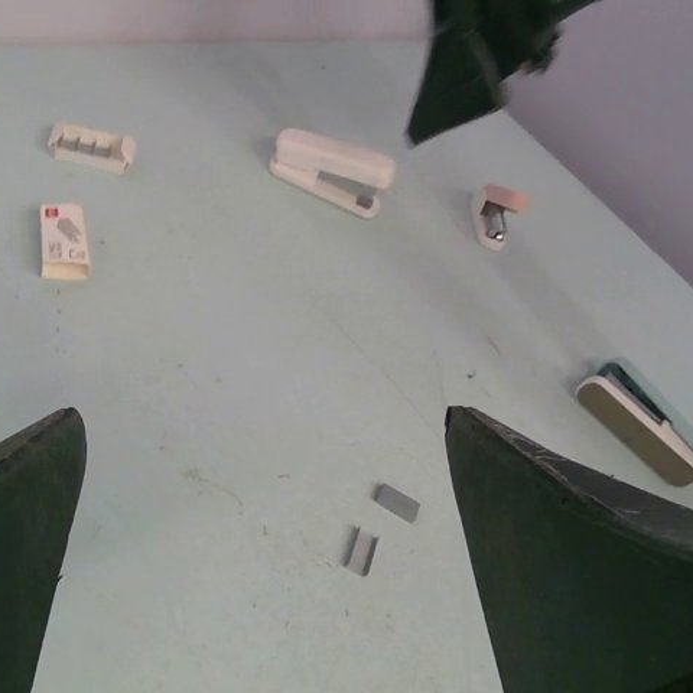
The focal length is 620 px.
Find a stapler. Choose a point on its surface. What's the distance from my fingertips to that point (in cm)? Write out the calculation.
Where the fingertips would meet: pixel (265, 422), depth ≈ 14.9 cm
Stapler: pixel (342, 172), depth ≈ 52.8 cm
Ahead = object depth - fingertip depth = 52.8 - 14.9 = 37.9 cm
Right of the fingertips ≈ 6.2 cm
Down from the fingertips ≈ -16.8 cm
Distance = √(ahead² + right² + down²) = √(37.9² + 6.2² + (-16.8)²) = 41.9 cm
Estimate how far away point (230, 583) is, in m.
0.330
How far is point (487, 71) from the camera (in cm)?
38.8
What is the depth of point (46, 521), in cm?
12.2
